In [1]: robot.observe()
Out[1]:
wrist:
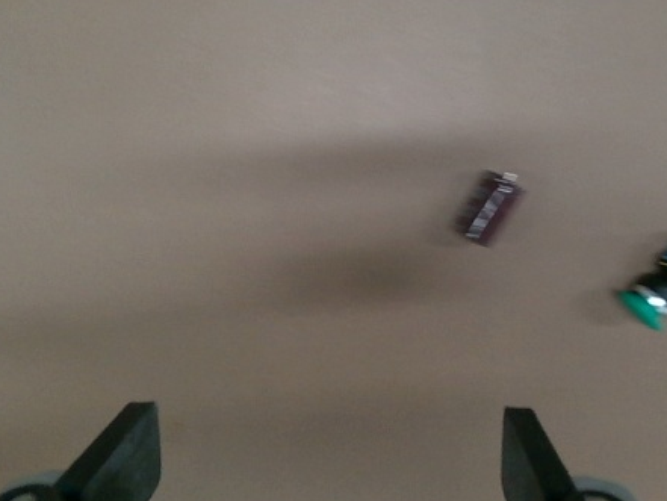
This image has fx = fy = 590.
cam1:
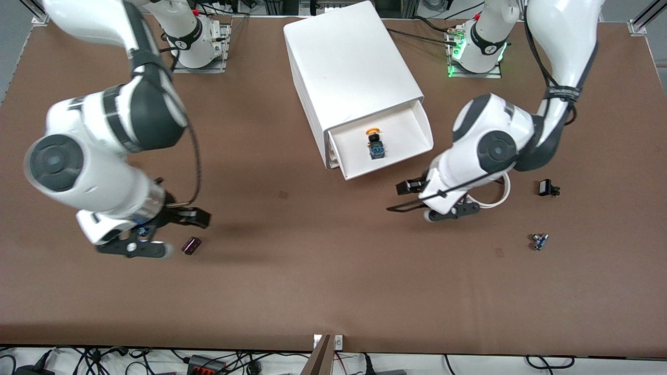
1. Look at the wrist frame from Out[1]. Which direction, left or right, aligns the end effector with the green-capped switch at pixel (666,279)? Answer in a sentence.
That's right.
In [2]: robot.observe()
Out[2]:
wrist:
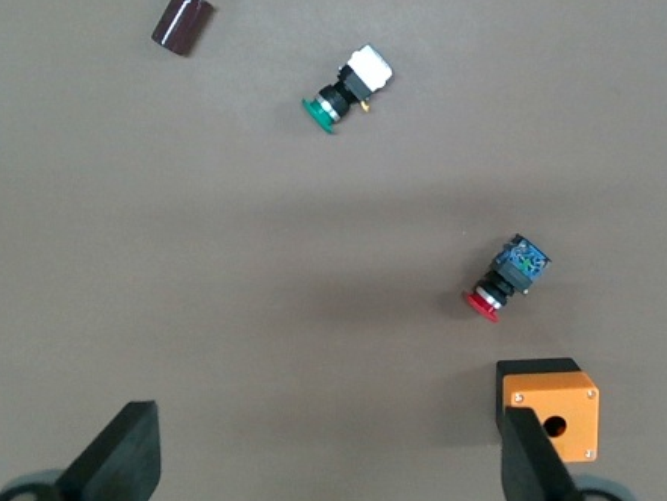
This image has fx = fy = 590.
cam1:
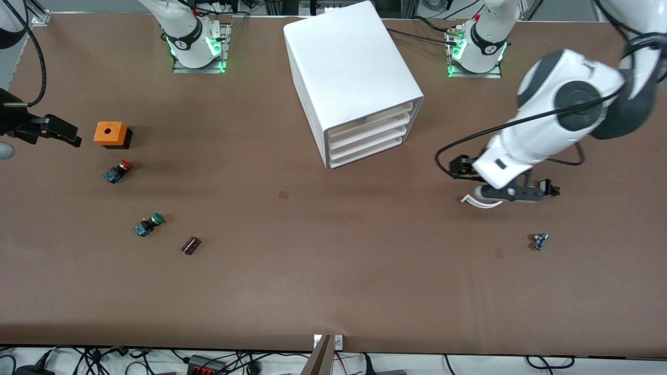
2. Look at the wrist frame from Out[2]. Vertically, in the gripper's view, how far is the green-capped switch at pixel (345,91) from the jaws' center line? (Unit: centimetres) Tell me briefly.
Should be 11.7cm up.
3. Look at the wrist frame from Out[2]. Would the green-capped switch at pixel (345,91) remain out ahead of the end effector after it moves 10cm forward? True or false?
True.
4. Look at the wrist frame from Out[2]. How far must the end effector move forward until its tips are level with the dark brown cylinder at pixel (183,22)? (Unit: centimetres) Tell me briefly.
Approx. 34.7cm.
